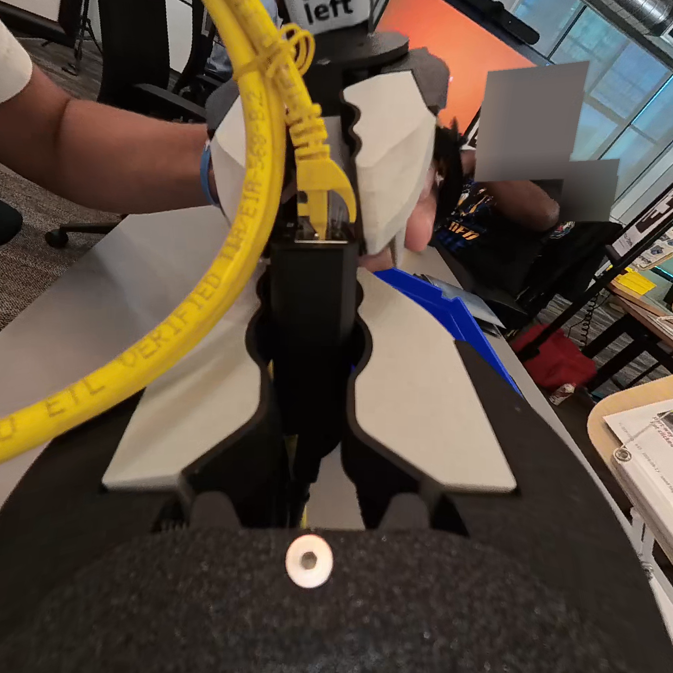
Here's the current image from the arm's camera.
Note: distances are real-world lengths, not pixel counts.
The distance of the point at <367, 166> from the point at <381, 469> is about 7.3 cm.
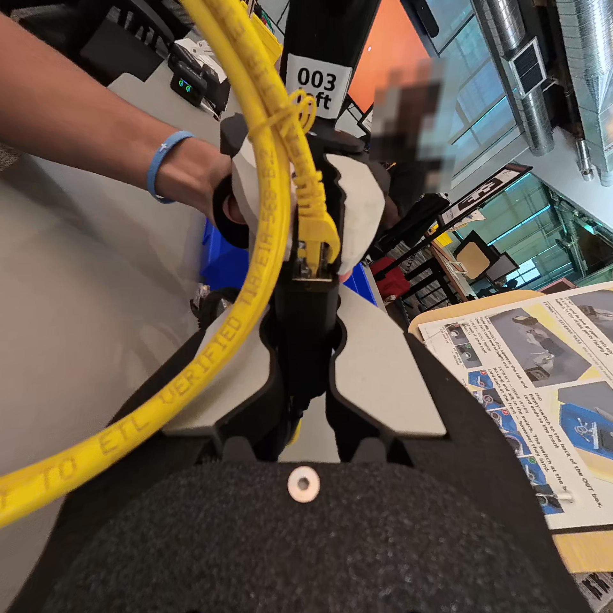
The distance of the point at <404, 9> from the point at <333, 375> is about 422.2 cm.
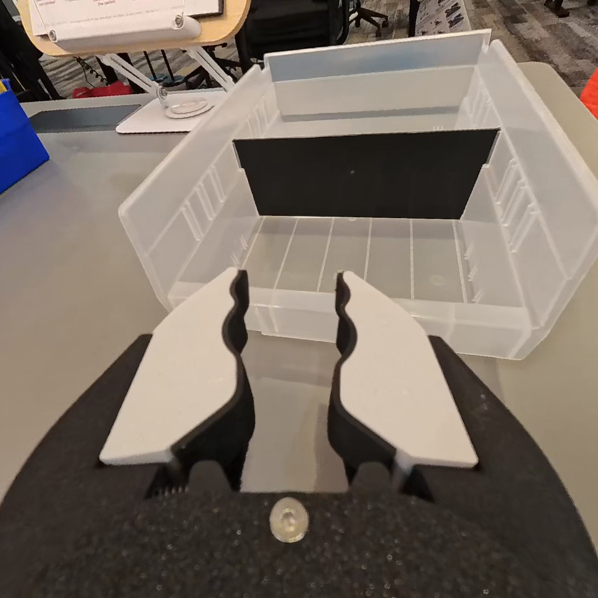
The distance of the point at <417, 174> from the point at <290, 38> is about 179.2 cm.
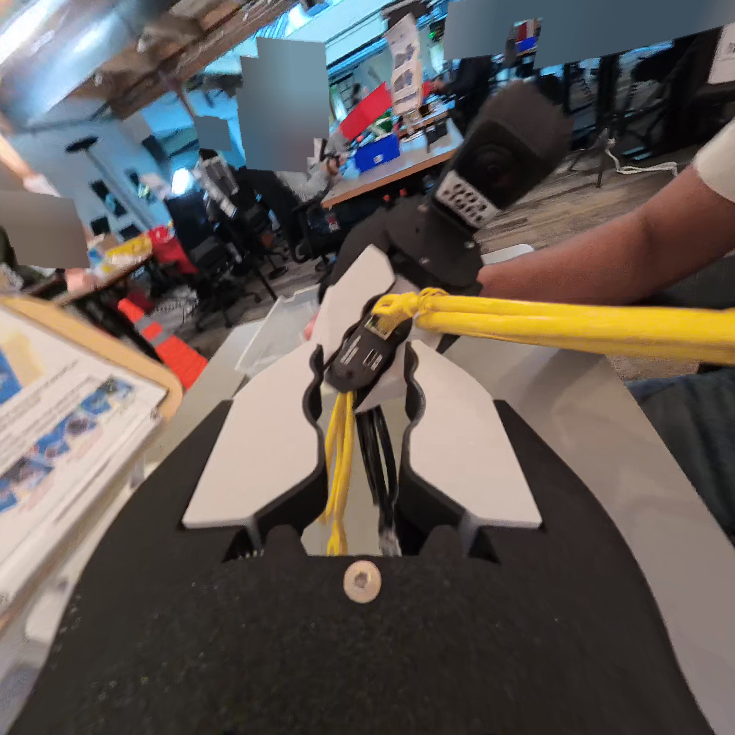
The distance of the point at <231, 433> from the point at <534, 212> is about 277.8 cm.
